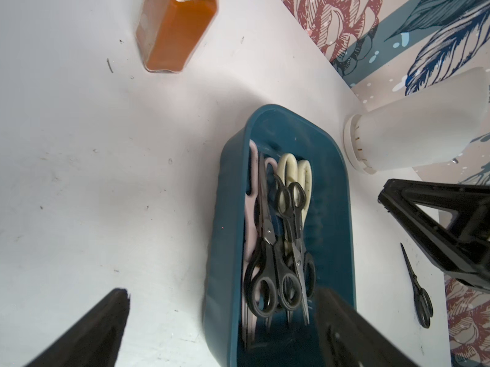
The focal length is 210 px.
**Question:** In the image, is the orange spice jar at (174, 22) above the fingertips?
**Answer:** Yes.

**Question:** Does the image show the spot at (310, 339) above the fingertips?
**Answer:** No.

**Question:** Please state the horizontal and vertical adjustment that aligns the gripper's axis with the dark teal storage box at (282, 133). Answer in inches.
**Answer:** Right by 2.8 inches, up by 0.9 inches.

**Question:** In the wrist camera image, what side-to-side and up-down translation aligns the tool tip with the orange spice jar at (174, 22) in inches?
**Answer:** Left by 1.4 inches, up by 4.6 inches.

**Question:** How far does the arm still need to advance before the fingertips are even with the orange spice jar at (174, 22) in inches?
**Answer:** 5.0 inches.

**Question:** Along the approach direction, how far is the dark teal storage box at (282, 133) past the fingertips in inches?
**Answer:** 7.1 inches.

